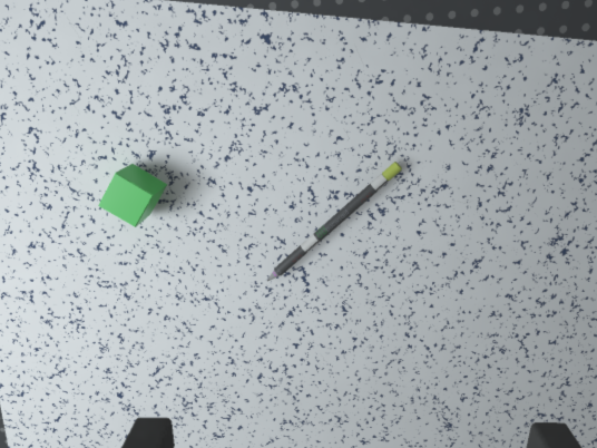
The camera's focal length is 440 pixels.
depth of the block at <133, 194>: 295 millimetres
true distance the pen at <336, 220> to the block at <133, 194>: 137 millimetres
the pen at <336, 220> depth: 313 millimetres
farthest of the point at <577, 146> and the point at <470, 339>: the point at <470, 339>
